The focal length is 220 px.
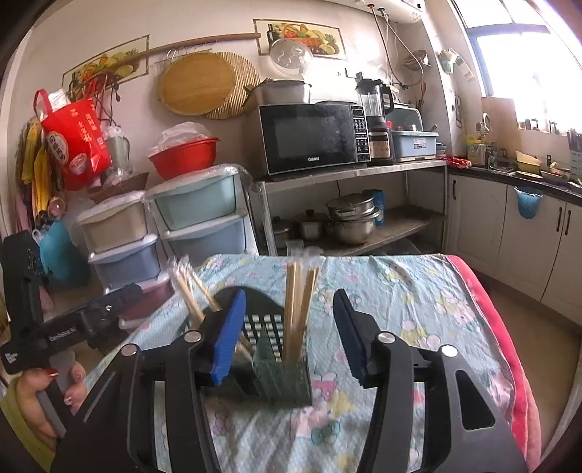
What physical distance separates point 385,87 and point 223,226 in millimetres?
974

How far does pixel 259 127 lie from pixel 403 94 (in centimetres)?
130.5

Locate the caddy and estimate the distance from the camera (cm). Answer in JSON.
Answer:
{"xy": [284, 368], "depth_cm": 21.5}

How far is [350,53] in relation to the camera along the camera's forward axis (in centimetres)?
104.3

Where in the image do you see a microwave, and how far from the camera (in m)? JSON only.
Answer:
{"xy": [313, 136], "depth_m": 0.774}

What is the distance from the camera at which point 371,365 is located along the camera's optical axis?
6.6 cm

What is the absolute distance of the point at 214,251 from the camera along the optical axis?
780 millimetres

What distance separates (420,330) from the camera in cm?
32.0

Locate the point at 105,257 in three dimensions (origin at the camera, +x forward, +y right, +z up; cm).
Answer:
(62.8, -69.0, -6.9)

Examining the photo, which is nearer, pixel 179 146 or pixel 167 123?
pixel 179 146

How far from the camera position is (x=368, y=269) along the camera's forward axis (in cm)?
54.0

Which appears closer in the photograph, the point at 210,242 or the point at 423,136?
the point at 210,242

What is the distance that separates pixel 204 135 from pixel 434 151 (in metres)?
1.265

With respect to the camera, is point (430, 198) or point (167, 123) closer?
point (167, 123)

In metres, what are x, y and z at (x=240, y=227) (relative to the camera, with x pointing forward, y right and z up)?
(0.808, -0.177, 0.045)

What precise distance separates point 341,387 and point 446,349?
0.261 metres

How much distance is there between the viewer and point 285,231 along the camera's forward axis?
42.28 inches

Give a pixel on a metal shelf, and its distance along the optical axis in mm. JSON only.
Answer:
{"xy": [349, 171], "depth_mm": 838}

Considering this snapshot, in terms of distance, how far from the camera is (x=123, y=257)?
661 millimetres

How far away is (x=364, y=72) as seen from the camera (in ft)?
3.652
